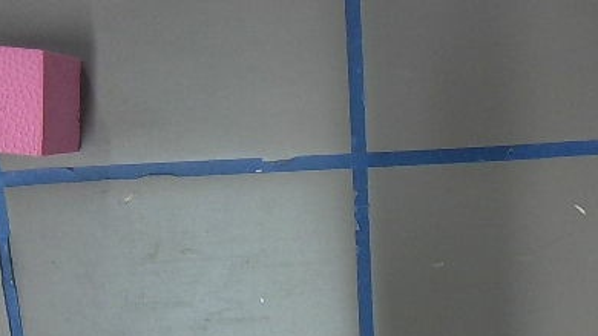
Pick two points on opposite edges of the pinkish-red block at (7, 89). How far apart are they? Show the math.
True size ≈ 6.0 cm
Edges: (3, 154), (11, 47)
Apparent size = √((11 - 3)² + (154 - 47)²) = 107 px
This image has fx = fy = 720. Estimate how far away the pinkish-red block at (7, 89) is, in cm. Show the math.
Depth = focal length · true size / apparent size = 720 · 6.0 / 107 = 40.4 cm
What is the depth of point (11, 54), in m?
0.40
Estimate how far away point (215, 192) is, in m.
0.47
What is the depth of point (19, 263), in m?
0.48
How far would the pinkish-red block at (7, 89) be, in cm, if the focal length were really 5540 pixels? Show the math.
Depth = focal length · true size / apparent size = 5540 · 6.0 / 107 = 310.7 cm
